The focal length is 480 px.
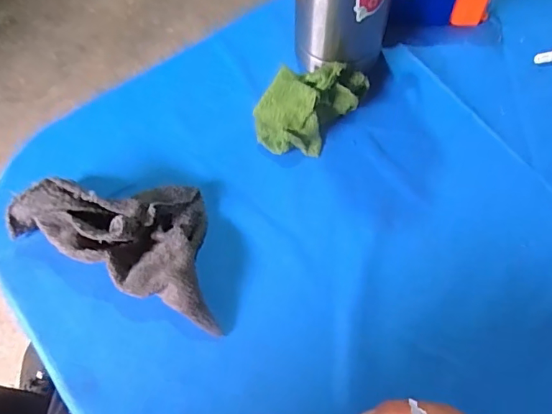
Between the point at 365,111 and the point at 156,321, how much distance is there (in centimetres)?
24.4

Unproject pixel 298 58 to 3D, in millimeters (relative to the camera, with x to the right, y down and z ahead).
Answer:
(21, -137, 444)

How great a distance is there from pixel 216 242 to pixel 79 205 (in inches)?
3.91

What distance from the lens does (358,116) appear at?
0.416 meters

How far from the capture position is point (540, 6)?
470mm

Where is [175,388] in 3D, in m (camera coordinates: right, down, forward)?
(-0.065, 0.118, 0.317)

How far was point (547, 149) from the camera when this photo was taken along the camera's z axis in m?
0.390

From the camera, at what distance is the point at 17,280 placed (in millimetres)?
351

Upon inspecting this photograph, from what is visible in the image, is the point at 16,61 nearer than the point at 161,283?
No

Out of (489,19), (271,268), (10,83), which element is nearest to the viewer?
(271,268)

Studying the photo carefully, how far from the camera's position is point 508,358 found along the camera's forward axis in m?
0.314

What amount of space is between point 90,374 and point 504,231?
0.310 metres

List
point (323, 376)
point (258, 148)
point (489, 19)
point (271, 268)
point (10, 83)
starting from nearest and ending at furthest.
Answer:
point (323, 376), point (271, 268), point (258, 148), point (489, 19), point (10, 83)

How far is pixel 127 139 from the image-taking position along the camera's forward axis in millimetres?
409

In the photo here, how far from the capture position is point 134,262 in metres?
0.341

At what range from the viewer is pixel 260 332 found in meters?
0.333

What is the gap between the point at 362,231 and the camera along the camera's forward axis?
14.11 inches

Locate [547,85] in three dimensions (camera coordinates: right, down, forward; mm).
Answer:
(246, -110, 426)

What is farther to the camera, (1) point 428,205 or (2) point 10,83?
(2) point 10,83

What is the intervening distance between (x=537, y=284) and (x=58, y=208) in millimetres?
343

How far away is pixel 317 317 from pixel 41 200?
210 mm

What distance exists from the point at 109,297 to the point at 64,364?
0.167ft
